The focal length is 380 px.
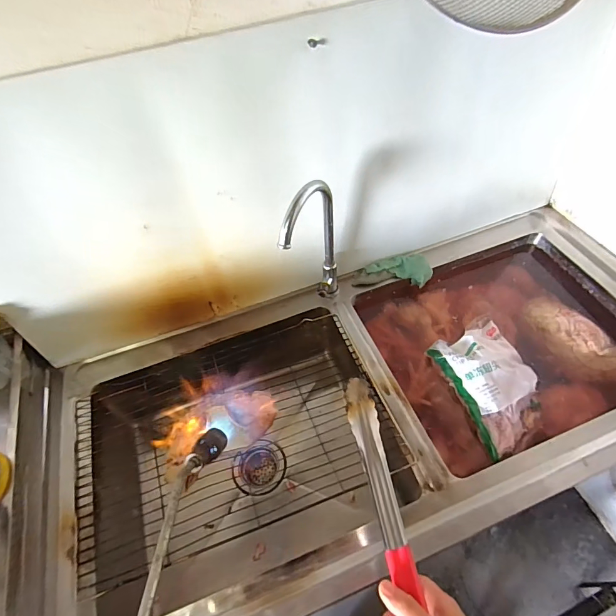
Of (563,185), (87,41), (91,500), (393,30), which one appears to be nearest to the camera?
(87,41)

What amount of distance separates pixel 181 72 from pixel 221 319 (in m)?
0.47

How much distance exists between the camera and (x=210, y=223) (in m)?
0.67

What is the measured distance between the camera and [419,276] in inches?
33.87

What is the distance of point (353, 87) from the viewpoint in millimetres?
605

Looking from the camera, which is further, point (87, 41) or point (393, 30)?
point (393, 30)

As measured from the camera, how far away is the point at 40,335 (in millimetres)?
730

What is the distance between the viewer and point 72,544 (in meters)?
0.59

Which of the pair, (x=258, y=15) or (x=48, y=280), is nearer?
(x=258, y=15)

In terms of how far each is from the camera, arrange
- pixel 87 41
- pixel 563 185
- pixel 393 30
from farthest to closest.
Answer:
pixel 563 185, pixel 393 30, pixel 87 41

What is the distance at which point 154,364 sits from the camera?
78.5 centimetres

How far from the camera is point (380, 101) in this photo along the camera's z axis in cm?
64.0

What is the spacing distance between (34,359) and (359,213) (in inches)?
27.44

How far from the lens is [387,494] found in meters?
0.41

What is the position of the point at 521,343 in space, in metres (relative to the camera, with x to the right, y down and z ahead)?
(0.469, 0.078, 0.845)

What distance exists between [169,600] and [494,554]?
1.00 meters

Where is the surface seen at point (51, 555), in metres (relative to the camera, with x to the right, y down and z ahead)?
(-0.389, 0.375, 0.581)

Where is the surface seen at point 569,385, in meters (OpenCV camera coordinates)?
(0.535, 0.160, 0.786)

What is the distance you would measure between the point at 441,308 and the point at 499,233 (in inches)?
9.89

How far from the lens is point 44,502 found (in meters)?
0.62

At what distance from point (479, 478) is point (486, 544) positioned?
818 mm

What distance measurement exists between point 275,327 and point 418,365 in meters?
0.32

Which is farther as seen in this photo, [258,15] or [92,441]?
[92,441]
